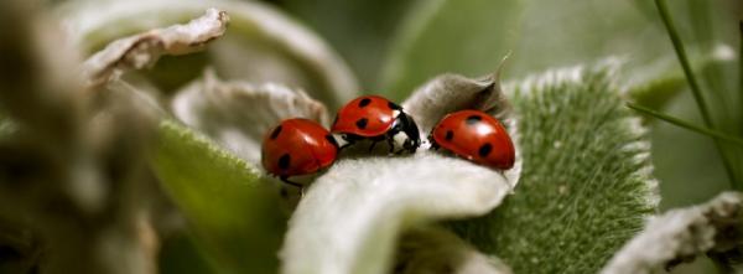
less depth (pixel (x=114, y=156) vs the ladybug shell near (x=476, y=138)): pixel (x=114, y=156)
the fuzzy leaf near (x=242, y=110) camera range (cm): 11.4
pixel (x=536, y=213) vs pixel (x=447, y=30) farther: pixel (x=447, y=30)
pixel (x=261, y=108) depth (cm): 11.3
